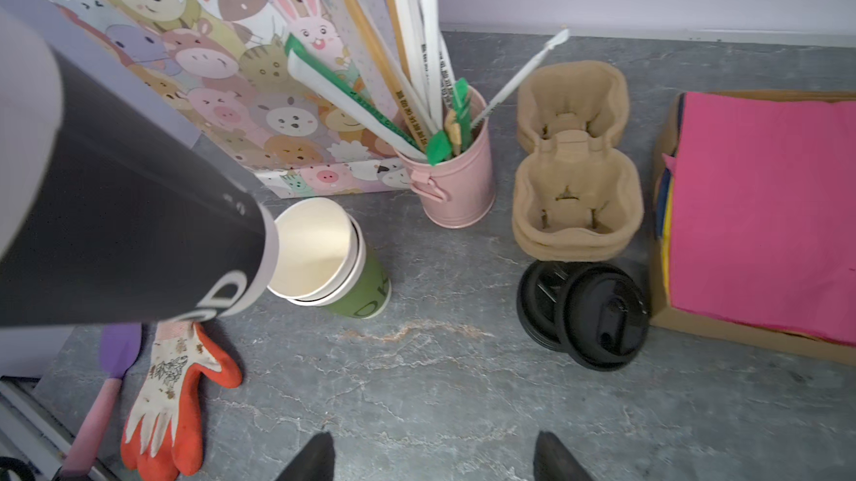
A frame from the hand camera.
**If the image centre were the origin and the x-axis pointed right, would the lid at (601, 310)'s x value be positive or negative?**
positive

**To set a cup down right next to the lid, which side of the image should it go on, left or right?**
right

